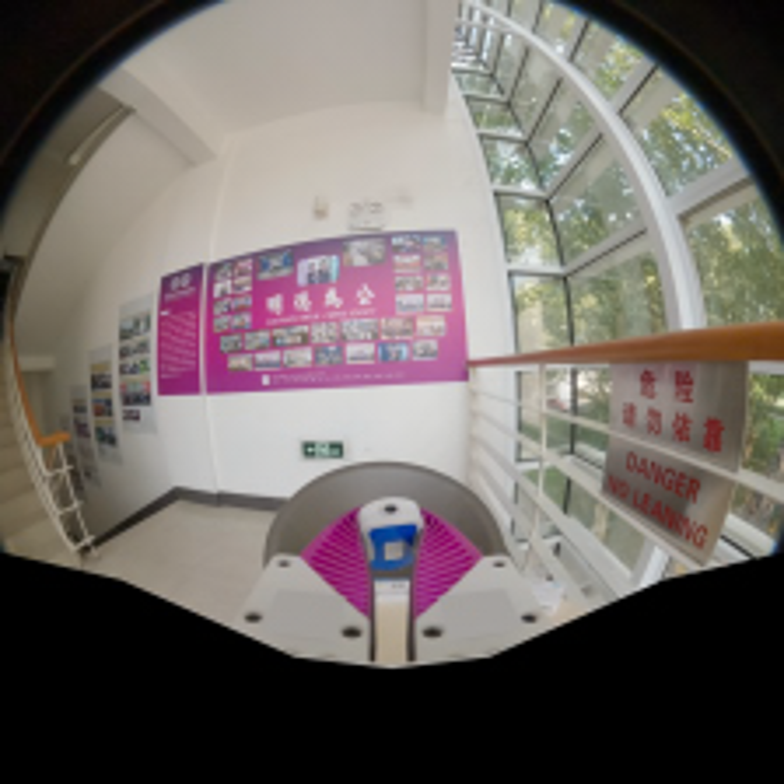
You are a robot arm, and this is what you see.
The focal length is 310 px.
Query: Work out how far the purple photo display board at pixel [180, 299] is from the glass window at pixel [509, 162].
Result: Best guess: 342.6 centimeters.
